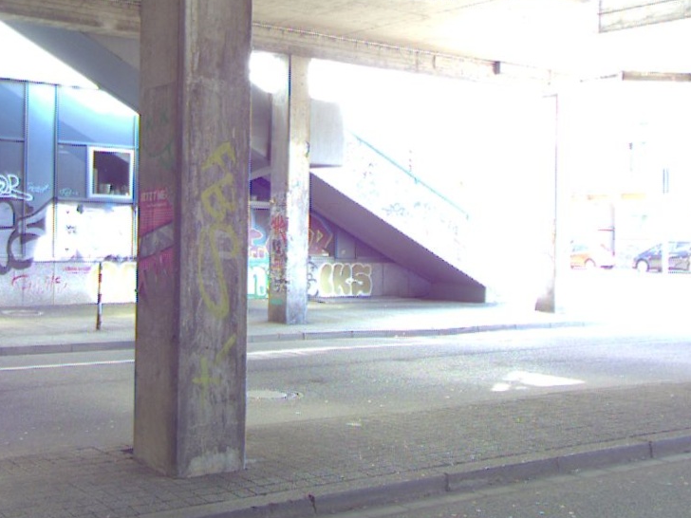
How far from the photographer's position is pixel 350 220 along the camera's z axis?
21.1 meters

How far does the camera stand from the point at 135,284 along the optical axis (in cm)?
542

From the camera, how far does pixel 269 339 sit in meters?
13.3

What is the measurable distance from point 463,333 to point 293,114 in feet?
14.7

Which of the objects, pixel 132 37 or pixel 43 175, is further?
pixel 43 175

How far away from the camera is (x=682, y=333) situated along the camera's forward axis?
1567cm

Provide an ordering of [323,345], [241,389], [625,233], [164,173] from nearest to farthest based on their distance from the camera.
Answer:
1. [164,173]
2. [241,389]
3. [323,345]
4. [625,233]

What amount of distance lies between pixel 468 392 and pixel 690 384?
7.11ft

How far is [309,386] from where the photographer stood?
8912mm

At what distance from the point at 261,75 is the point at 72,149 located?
12.8 feet

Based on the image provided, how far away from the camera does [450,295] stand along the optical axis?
71.0 ft

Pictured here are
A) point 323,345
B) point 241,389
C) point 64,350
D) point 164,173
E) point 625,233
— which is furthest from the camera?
point 625,233

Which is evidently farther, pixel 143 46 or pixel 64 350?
pixel 64 350

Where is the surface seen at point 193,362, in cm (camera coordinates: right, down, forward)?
(-86, 56, 523)

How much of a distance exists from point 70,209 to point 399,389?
1014 cm

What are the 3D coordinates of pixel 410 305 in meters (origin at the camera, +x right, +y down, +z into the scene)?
(1.18, 0.88, 18.71)

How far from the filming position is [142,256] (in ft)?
17.3

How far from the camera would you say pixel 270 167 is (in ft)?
53.0

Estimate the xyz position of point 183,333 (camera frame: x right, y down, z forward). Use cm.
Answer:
(-91, 40, 519)

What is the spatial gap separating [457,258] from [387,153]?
3032 millimetres

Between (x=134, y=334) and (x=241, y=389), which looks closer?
(x=134, y=334)

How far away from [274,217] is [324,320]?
1.91 m

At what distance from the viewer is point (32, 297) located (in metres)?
16.8
